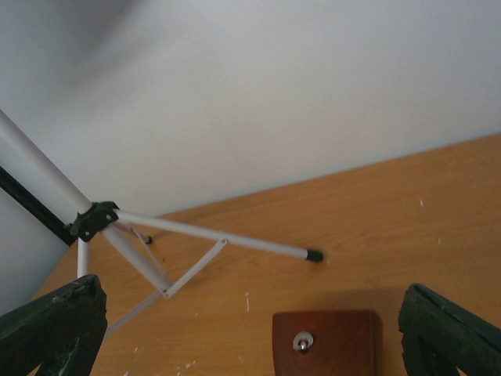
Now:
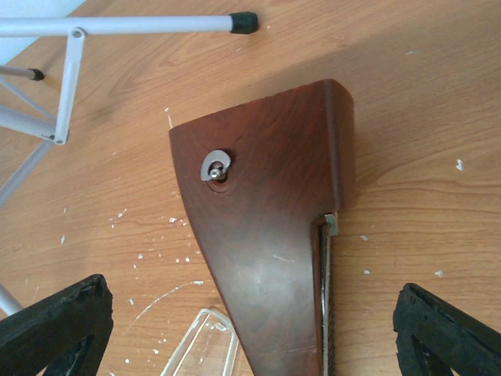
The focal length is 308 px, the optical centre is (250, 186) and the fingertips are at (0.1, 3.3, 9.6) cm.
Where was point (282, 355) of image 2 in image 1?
out of view
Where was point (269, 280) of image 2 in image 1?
out of view
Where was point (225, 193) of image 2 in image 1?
[305, 360]
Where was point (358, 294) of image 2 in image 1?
out of view
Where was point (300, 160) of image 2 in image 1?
[353, 352]
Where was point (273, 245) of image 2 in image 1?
out of view
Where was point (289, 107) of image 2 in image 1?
[349, 319]
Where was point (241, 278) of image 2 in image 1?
out of view
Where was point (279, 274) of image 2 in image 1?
out of view
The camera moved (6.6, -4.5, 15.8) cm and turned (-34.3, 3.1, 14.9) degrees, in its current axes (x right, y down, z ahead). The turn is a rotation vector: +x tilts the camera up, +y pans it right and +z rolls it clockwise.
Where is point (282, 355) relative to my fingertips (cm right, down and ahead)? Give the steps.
Same point in image 1: out of view, so can't triangulate
Depth: about 16.8 cm
Right of the camera = (x - centre x) * depth / focal length = (282 - 250) * 16.8 / 308 = 1.7 cm
Down from the camera = (y - centre y) * depth / focal length = (355 - 186) * 16.8 / 308 = 9.2 cm
From the fingertips = (right, down, depth) - fingertips = (1.7, 9.2, 16.8) - (0.1, 3.3, 9.6) = (1.6, 5.9, 7.2) cm
Between the fingers? no
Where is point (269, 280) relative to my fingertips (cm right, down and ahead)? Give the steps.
Same point in image 1: out of view, so can't triangulate
Depth: about 16.5 cm
Right of the camera = (x - centre x) * depth / focal length = (269 - 250) * 16.5 / 308 = 1.0 cm
Down from the camera = (y - centre y) * depth / focal length = (280 - 186) * 16.5 / 308 = 5.0 cm
From the fingertips = (right, down, depth) - fingertips = (1.0, 5.0, 16.5) - (0.1, 3.3, 9.6) = (0.9, 1.7, 6.9) cm
Between the fingers? no
